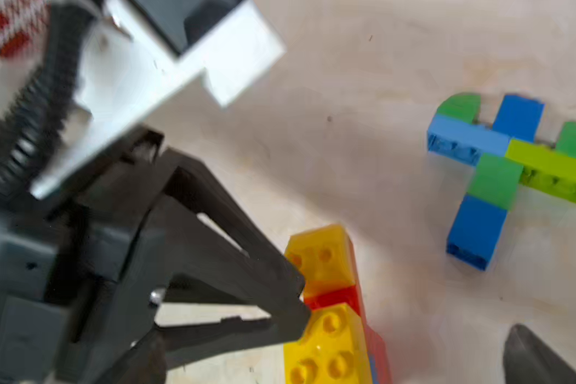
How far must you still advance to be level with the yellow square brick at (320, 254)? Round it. Roughly 9 cm ahead of the tips.
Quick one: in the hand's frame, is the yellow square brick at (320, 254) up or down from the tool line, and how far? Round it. Move 5 cm down.
